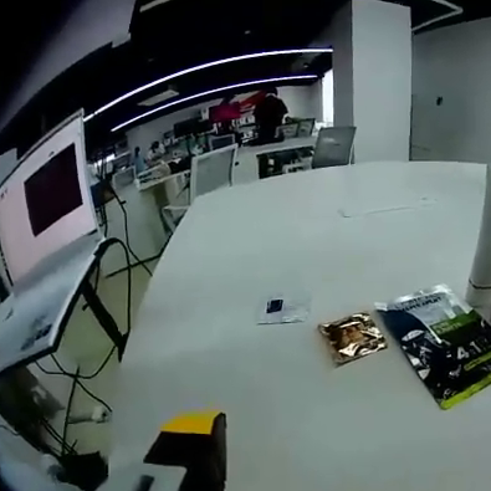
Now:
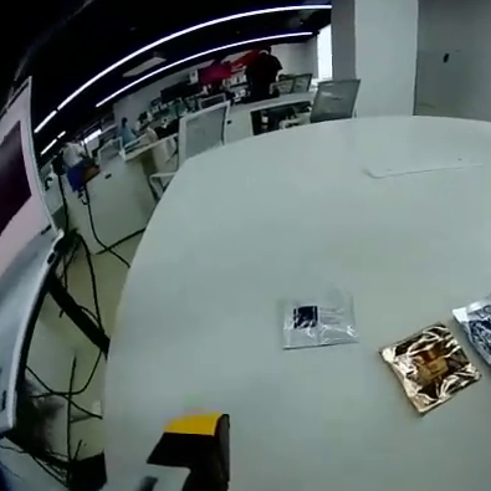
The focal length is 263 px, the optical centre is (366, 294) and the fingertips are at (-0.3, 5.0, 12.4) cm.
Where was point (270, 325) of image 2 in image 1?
[250, 310]
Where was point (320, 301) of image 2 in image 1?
[287, 296]
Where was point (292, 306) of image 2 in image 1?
[267, 299]
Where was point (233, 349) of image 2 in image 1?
[223, 325]
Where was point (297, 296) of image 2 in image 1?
[272, 293]
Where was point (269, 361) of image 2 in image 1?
[246, 331]
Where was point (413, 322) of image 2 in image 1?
[347, 311]
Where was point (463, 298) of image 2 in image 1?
[390, 297]
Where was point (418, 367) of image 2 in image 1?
[342, 337]
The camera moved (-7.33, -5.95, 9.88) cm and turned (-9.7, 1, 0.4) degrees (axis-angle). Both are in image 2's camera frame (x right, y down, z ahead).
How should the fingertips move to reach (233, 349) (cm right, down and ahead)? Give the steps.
In image 1: (223, 325)
Lens distortion: noticeable, but triangulation still works here
Corrected for the turn = (223, 325) rotated by (9.7, -1, -0.4) degrees = (218, 281)
Parallax in y = 281 - 349 = -68 px
Pixels from centre = 281 - 294 = -13 px
Depth = (focal length * move down - pixels from centre * move ahead) / parallax = (263 * (-5.95) - (-13) * 9.88) / (-68) = (-1564.85 - (-128.44)) / (-68) = -1436.41 / (-68) = 21.1 cm
Right of the camera: about -12.1 cm
Down from the camera: about 5.0 cm
Offset = (right, down, depth) - fingertips = (-12.1, 5.0, 21.1) - (-0.3, 5.0, 12.4) = (-11.8, 0.0, 8.7) cm
Between the fingers? no
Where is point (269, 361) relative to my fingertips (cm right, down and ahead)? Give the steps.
In image 1: (246, 331)
Lens distortion: noticeable, but triangulation still works here
Corrected for the turn = (246, 331) rotated by (9.7, -1, -0.4) degrees = (242, 287)
Parallax in y = 287 - 361 = -74 px
Pixels from centre = 287 - 294 = -7 px
Depth = (focal length * move down - pixels from centre * move ahead) / parallax = (263 * (-5.95) - (-7) * 9.88) / (-74) = (-1564.85 - (-69.16)) / (-74) = -1495.69 / (-74) = 20.2 cm
Right of the camera: about -8.0 cm
Down from the camera: about 5.5 cm
Offset = (right, down, depth) - fingertips = (-8.0, 5.5, 20.2) - (-0.3, 5.0, 12.4) = (-7.7, 0.5, 7.8) cm
Between the fingers? no
